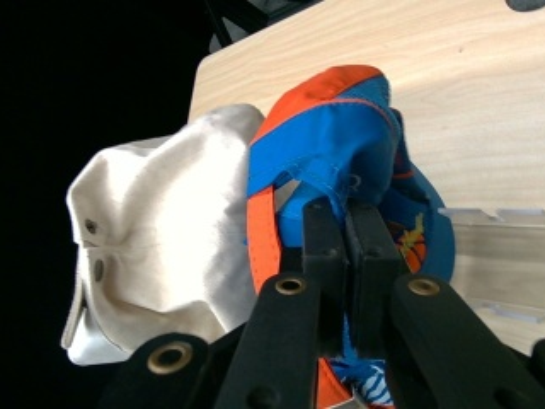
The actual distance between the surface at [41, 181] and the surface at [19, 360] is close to 49.3 cm.
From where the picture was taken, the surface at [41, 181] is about 110.3 cm away.
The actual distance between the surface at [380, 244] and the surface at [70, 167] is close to 125.6 cm.
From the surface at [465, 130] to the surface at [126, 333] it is 30.4 cm.
